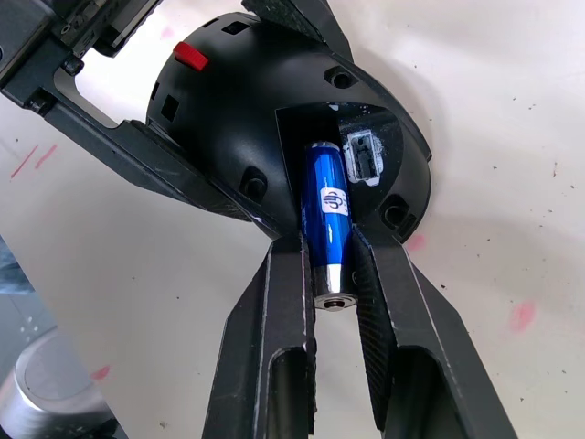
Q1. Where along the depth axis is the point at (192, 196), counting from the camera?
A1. About 0.110 m from the camera.

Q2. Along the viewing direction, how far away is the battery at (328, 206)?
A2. Its depth is about 0.097 m.

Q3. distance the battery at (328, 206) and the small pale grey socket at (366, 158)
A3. Approximately 0.019 m.

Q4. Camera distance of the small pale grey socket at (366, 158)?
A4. Approximately 0.103 m.

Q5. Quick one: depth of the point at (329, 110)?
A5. The camera is 0.101 m from the point at (329, 110).

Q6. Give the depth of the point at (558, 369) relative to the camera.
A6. Estimated at 0.098 m.

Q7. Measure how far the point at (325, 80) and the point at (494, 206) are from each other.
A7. It's about 0.066 m.

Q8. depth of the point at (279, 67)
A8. Approximately 0.108 m.

